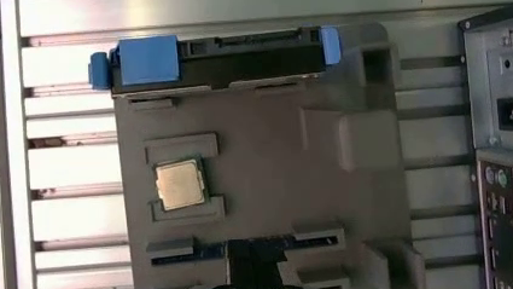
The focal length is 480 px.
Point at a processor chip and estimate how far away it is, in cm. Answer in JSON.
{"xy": [179, 178], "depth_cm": 35.4}
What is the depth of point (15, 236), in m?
0.370
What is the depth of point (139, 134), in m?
0.366
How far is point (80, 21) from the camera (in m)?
0.378
